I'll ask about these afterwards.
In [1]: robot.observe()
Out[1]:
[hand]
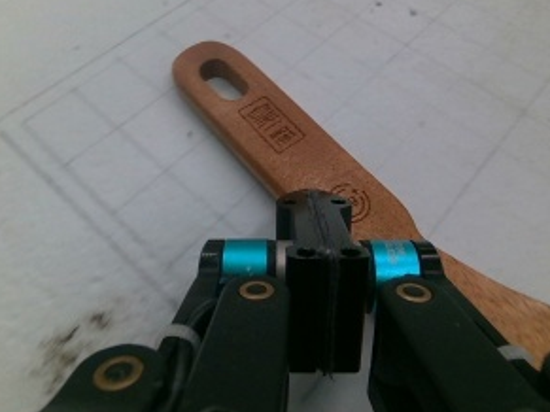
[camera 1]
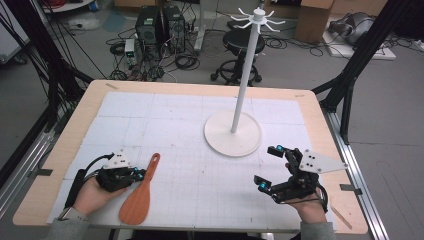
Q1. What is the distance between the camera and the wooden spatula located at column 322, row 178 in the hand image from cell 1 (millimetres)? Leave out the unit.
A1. 104

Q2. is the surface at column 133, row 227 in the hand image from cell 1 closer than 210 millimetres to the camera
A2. Yes

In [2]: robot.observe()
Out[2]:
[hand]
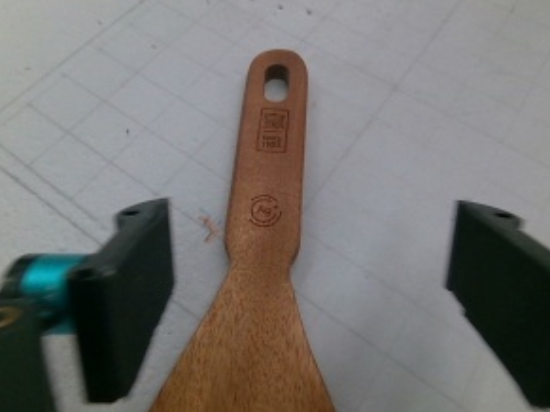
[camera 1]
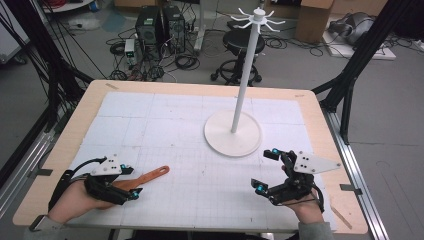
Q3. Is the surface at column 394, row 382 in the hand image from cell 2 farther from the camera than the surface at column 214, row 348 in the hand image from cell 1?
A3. Yes

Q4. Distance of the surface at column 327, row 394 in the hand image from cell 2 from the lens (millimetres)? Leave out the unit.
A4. 118

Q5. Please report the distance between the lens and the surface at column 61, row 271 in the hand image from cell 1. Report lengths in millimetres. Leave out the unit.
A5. 107

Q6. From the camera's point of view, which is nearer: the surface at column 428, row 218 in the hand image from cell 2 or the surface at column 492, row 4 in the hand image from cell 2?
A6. surface at column 428, row 218 in the hand image from cell 2

